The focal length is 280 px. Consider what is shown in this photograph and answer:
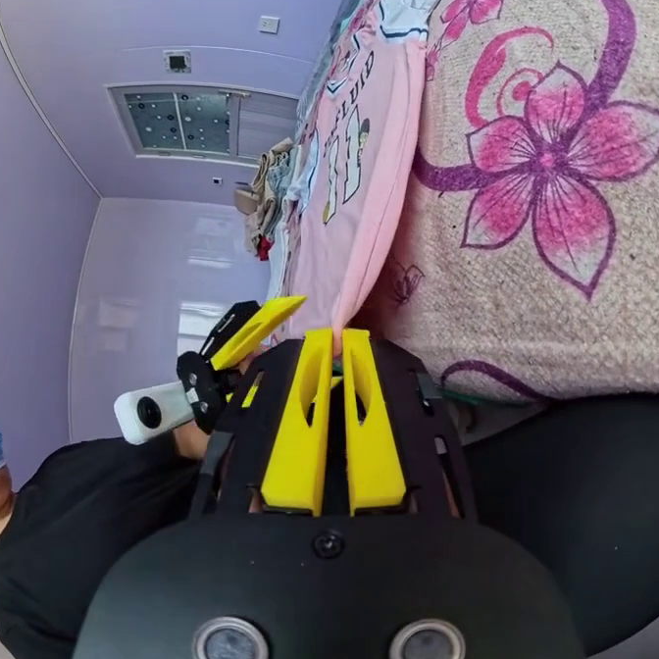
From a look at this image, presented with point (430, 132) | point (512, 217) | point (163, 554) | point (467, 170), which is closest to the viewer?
point (163, 554)

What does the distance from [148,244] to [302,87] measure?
261.4cm

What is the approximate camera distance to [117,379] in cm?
279.8

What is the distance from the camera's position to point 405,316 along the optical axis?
281 millimetres

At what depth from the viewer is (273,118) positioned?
185.0 cm

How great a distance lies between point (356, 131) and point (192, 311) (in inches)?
124.71

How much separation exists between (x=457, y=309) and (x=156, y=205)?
396.5 cm

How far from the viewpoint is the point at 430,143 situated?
22.7cm

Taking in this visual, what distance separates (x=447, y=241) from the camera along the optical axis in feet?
0.677

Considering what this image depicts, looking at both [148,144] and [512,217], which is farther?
[148,144]

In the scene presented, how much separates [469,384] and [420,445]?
0.545ft

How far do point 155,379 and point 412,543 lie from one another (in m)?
3.636

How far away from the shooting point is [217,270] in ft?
10.534

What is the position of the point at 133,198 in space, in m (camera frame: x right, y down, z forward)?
(-2.581, -1.733, 2.887)

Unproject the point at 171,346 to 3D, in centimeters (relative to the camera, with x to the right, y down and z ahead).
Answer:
(-191.9, 20.1, 303.6)

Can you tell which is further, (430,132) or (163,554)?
(430,132)

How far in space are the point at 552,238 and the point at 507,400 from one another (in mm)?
117

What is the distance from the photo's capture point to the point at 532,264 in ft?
0.443

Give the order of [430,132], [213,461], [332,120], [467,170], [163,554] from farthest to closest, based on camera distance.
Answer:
[332,120] → [430,132] → [467,170] → [213,461] → [163,554]

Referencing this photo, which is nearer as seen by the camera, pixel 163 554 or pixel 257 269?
pixel 163 554

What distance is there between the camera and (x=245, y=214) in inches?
127.16

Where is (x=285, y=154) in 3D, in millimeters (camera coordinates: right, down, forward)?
(-200, -800, 1117)

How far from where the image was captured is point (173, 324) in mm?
3052
